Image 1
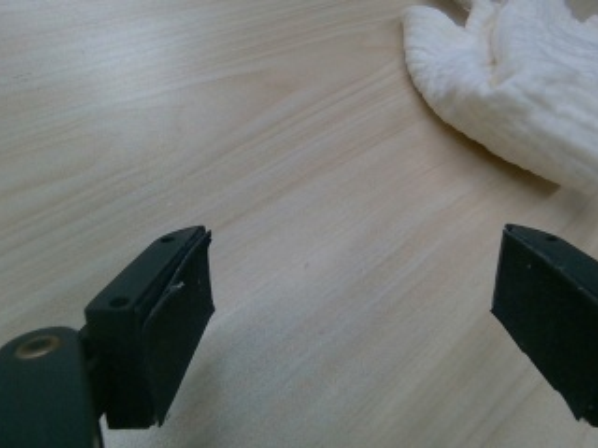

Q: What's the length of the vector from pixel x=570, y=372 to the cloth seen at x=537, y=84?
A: Around 137 millimeters
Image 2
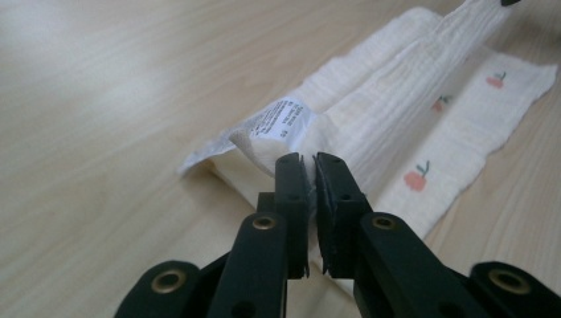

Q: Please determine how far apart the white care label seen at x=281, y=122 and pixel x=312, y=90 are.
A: Around 123 millimeters
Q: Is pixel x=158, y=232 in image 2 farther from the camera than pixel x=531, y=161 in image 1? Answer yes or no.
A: No
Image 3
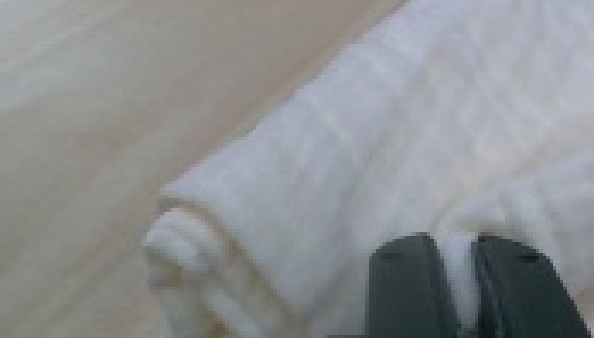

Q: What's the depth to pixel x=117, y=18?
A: Around 163 millimeters
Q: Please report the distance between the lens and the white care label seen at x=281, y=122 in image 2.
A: Around 108 millimeters
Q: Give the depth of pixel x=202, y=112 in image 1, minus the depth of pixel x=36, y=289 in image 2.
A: 49 millimeters
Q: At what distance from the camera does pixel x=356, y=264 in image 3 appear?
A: Around 102 millimeters
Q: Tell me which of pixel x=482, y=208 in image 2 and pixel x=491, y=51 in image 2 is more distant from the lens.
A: Pixel x=491, y=51 in image 2
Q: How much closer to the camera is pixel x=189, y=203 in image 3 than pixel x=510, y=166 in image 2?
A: 89 millimeters
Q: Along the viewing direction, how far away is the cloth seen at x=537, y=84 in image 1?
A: Around 166 millimeters
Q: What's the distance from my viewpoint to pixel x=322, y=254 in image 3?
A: Around 101 millimeters
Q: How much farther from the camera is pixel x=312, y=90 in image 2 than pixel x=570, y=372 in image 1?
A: 149 millimeters
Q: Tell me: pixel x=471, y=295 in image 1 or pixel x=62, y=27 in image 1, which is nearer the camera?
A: Pixel x=471, y=295 in image 1
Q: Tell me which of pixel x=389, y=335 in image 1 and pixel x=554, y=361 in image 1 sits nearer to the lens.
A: Pixel x=554, y=361 in image 1
